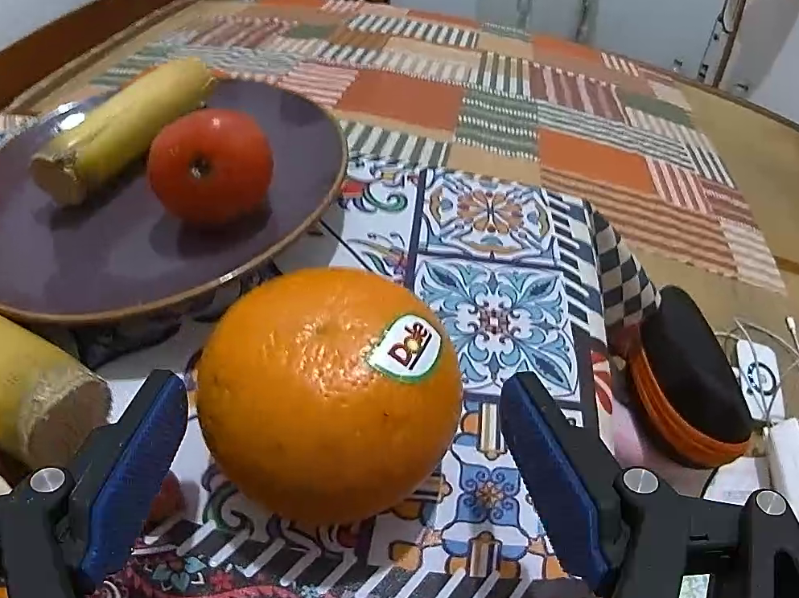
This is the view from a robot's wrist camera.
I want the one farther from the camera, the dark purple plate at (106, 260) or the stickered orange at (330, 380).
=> the dark purple plate
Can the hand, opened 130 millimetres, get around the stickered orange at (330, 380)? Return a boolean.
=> true
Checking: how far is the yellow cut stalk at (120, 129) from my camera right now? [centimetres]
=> 20.7 centimetres
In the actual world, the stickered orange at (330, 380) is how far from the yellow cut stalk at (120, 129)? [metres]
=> 0.169 metres
